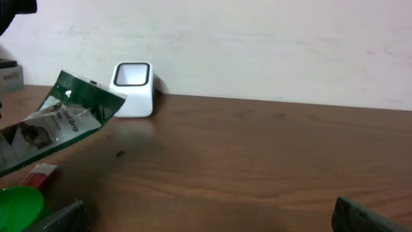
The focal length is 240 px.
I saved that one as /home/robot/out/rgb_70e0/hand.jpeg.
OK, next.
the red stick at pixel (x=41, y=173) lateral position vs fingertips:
Left: 23.6 cm.
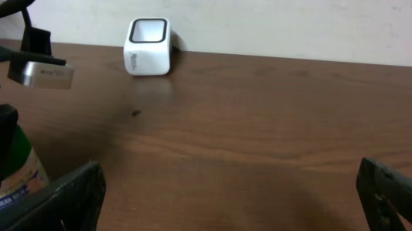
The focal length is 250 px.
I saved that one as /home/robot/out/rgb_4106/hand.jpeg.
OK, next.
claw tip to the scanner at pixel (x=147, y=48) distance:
42.8 cm.
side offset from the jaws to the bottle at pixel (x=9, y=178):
Left: 18.8 cm.
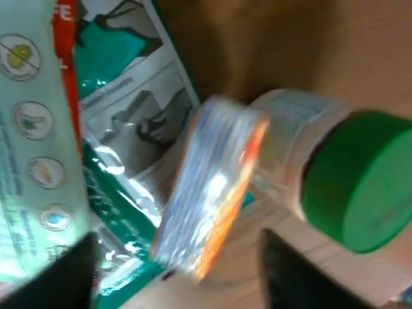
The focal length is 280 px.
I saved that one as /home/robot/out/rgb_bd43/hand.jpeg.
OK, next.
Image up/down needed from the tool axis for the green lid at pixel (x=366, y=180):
Up.
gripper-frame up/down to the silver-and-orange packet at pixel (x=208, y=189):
Up: 0.9 cm.
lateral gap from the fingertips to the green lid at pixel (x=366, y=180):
Right: 7.8 cm.
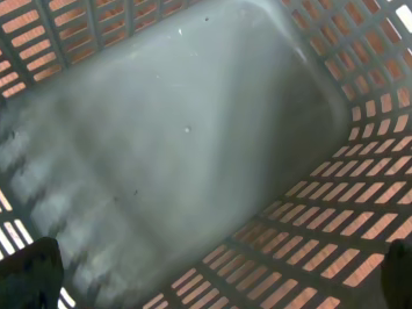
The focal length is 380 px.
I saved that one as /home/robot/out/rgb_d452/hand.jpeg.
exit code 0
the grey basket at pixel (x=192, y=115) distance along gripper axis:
26.6 cm.
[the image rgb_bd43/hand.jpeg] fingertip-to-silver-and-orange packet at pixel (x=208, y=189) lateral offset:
Right: 1.4 cm.
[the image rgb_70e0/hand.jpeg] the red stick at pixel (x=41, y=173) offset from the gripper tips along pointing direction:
21.0 cm.
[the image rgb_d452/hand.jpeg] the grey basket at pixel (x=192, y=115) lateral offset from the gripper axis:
Left: 2.4 cm.
